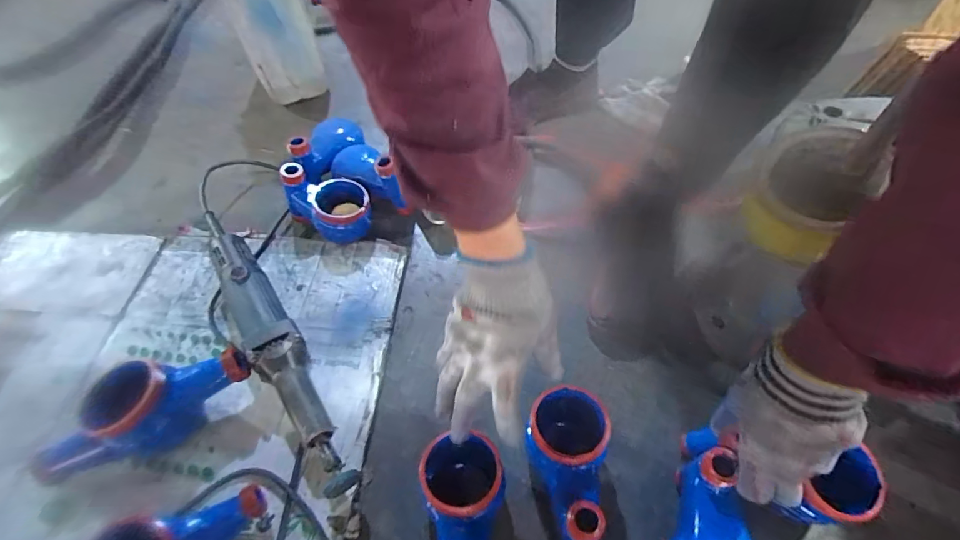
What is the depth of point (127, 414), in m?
0.46
